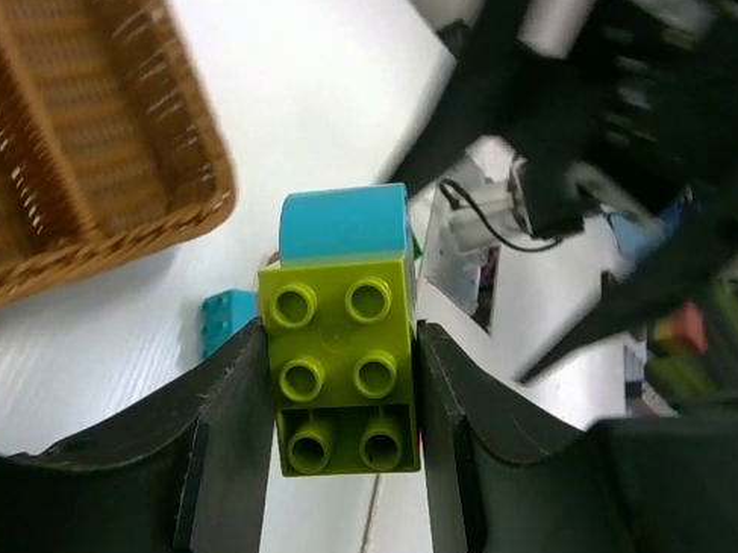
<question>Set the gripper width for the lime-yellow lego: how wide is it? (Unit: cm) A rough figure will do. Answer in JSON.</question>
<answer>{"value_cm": 3}</answer>
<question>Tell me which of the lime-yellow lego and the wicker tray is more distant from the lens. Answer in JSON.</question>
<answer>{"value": "wicker tray"}</answer>
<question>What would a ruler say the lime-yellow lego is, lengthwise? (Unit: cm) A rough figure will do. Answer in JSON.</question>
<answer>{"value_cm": 5}</answer>
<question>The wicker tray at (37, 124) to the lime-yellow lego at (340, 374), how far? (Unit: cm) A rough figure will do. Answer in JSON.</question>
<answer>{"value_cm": 24}</answer>
